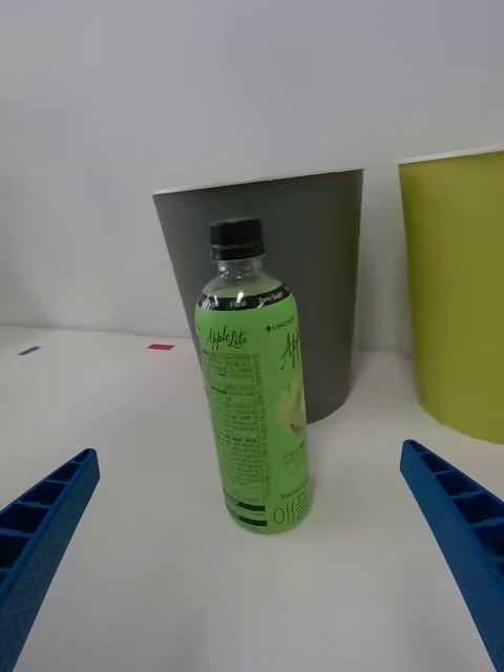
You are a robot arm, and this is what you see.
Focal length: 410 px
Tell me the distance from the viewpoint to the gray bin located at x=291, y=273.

33.9 centimeters

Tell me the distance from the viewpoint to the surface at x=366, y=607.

22.5 centimeters

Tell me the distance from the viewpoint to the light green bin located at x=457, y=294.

31.7 centimeters

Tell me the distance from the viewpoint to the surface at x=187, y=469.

35.7 centimeters

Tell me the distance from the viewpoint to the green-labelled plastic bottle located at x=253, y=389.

23.6 centimeters

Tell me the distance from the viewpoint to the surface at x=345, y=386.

43.1 centimeters

